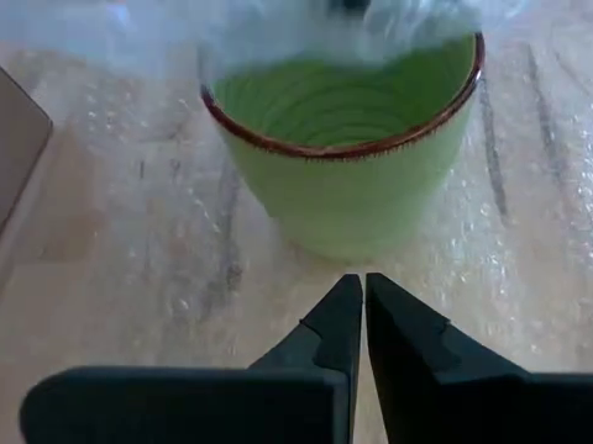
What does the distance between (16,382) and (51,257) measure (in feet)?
0.223

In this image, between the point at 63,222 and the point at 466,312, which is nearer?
the point at 466,312

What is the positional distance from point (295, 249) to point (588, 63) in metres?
0.221

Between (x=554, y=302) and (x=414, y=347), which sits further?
(x=554, y=302)

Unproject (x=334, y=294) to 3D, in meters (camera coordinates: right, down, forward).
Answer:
(0.009, 0.016, 0.089)

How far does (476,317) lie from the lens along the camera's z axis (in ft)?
0.590

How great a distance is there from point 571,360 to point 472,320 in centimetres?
4.4

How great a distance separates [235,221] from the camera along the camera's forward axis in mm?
229

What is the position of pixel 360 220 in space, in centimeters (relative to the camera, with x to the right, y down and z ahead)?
(2.4, -0.1, 14.9)

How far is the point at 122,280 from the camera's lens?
0.224m

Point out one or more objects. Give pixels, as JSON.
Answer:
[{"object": "green mug", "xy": [342, 147]}]

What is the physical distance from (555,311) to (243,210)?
16.6 cm

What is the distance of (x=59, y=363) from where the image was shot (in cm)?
20.7

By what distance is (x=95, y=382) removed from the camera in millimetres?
35

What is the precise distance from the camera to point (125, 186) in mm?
255

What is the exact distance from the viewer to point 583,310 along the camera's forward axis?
0.564 feet

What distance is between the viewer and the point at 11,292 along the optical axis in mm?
232

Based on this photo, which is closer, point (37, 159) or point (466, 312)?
point (466, 312)
